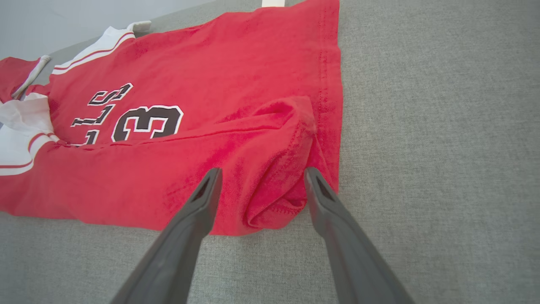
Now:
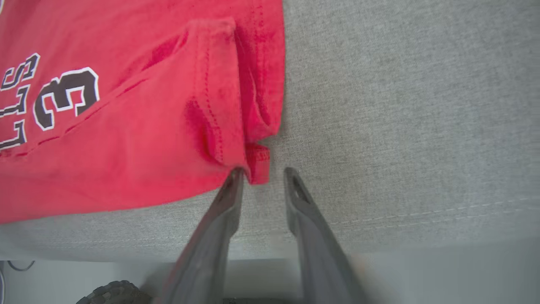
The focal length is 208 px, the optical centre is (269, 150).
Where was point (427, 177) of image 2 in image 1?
out of view
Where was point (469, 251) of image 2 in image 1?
out of view
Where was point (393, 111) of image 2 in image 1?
out of view
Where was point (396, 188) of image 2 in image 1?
out of view
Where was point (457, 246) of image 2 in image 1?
out of view
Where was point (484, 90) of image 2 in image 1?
out of view
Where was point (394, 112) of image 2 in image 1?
out of view
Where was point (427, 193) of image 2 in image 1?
out of view
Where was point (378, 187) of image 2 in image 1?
out of view
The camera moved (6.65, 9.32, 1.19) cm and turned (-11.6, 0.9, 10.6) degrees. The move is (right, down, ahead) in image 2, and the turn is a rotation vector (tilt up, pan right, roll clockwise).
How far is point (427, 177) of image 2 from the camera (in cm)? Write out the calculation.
Same point in image 1: out of view, so can't triangulate
Depth ≈ 10.4 cm
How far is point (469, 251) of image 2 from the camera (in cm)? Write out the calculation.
Same point in image 1: out of view, so can't triangulate
Depth ≈ 10.5 cm
